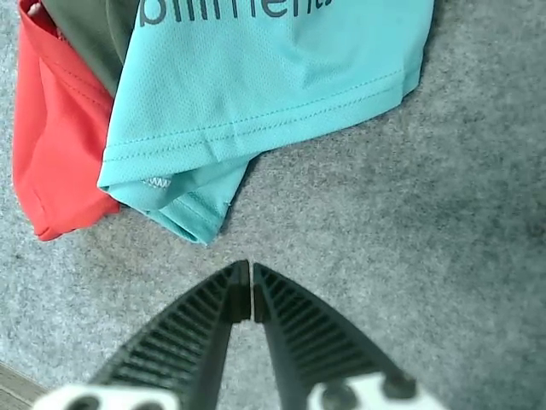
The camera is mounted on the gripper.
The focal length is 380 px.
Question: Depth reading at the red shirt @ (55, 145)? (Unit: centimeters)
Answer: 20.0 centimetres

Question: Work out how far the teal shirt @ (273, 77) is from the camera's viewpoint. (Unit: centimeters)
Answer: 17.4 centimetres

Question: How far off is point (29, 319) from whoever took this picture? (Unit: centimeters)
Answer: 26.5 centimetres

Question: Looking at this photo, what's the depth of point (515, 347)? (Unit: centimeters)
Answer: 19.0 centimetres

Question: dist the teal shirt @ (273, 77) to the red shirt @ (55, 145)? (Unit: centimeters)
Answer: 11.9 centimetres

